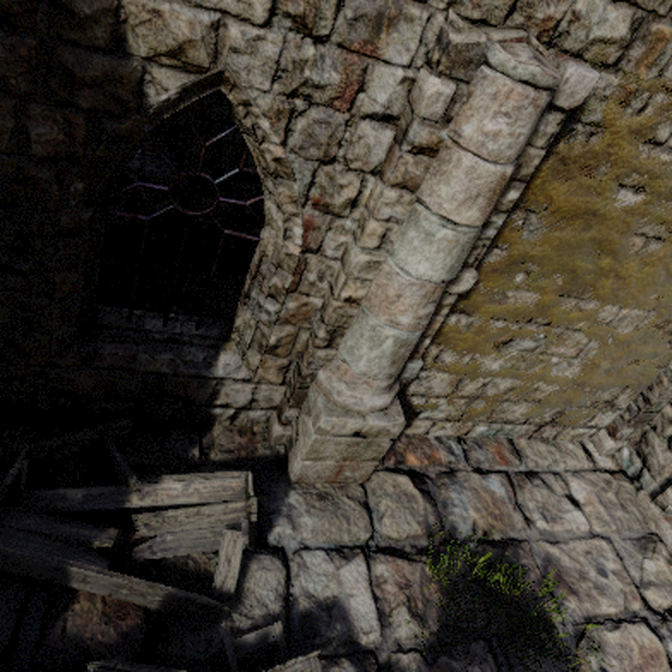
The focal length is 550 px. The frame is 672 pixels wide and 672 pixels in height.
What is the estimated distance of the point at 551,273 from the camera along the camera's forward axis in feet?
19.8

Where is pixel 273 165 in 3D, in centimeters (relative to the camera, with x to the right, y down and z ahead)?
(-53, -145, 450)

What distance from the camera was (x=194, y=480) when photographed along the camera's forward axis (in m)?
5.74

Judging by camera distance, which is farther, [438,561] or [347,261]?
[438,561]

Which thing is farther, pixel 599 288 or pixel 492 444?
pixel 492 444

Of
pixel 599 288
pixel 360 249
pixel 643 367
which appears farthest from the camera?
pixel 643 367

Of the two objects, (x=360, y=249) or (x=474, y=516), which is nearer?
(x=360, y=249)

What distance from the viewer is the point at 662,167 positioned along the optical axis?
17.3 ft

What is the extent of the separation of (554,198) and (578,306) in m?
1.79

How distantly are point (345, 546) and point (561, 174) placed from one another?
4.48 meters

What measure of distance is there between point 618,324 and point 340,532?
4.21m

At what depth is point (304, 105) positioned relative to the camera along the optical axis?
13.4 feet

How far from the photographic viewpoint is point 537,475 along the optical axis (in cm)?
814

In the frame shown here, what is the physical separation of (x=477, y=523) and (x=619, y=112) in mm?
4992

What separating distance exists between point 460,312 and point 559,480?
3531 mm

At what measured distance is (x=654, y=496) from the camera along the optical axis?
845 cm

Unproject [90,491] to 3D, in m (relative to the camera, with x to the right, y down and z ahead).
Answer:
(-2.37, 1.46, 5.48)

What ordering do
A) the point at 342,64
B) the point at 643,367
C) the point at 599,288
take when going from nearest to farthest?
the point at 342,64, the point at 599,288, the point at 643,367

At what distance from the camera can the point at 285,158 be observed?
439 centimetres

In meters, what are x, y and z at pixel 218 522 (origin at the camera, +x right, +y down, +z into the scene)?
(-1.17, 1.80, 5.70)

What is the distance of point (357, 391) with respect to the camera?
5.96 m

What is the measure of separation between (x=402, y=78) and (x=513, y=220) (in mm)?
1988

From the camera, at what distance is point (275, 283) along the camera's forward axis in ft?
17.9
